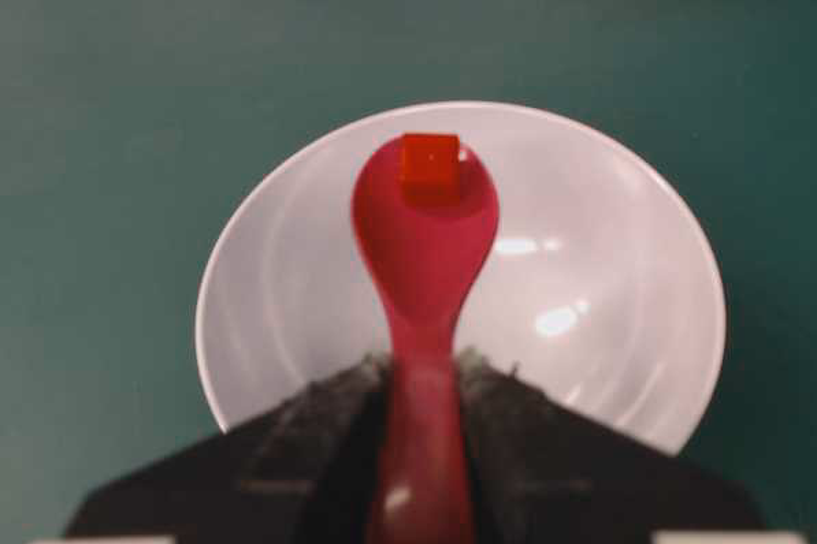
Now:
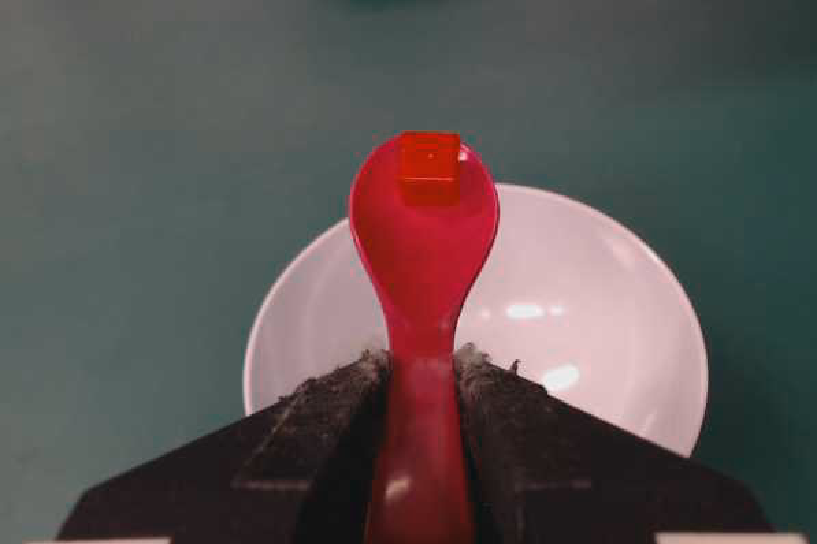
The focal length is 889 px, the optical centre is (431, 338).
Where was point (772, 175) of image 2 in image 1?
[792, 91]
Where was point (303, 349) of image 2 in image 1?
[263, 294]
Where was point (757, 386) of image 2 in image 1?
[777, 328]
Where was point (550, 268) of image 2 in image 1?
[545, 198]
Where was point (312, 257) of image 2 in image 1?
[272, 188]
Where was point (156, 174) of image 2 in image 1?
[104, 98]
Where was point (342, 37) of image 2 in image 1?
out of view
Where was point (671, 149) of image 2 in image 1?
[679, 63]
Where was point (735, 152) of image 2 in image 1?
[750, 65]
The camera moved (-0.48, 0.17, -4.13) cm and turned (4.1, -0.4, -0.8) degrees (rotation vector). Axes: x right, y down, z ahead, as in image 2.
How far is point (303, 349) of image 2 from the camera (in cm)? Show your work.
In image 1: (263, 294)
Lens distortion: small
With the camera's turn undone = (263, 294) rotated by (-4.1, 0.4, 0.8) degrees = (270, 355)
Shift in x = 270 - 303 = -33 px
Pixels from centre = 270 - 431 = -161 px
Depth = (focal length · move right - pixels from centre · move ahead) / shift = (889 · (-0.48) - (-161) · (-4.13)) / (-33) = (-426.72 - 664.93) / (-33) = -1091.65 / (-33) = 33.1 cm
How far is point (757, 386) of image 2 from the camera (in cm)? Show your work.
In image 1: (777, 328)
Lens distortion: small
With the camera's turn undone = (777, 328) rotated by (-4.1, 0.4, 0.8) degrees = (785, 397)
Shift in x = 785 - 757 = 28 px
Pixels from centre = 785 - 431 = 354 px
Depth = (focal length · move right - pixels from centre · move ahead) / shift = (889 · (-0.48) - 354 · (-4.13)) / 28 = (-426.72 - (-1462.02)) / 28 = 1035.3 / 28 = 37.0 cm
